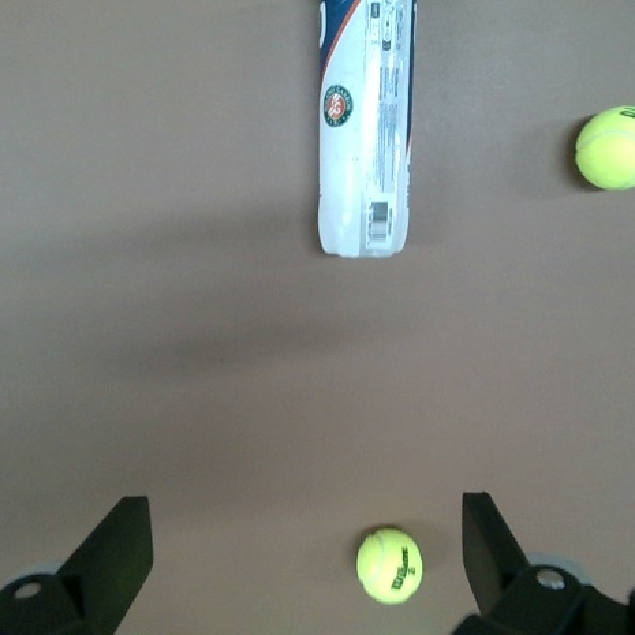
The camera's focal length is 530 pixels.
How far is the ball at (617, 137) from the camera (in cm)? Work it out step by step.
True size ≈ 6.4 cm
Opposite edges: (608, 109), (633, 186)
Size in the image = √((633 - 608)² + (186 - 109)²) = 81 px
Distance from the camera = focal length · true size / size in the image = 530 · 6.4 / 81 = 41.9 cm
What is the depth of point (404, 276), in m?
0.495
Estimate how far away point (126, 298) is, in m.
0.497
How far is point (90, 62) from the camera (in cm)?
43.7
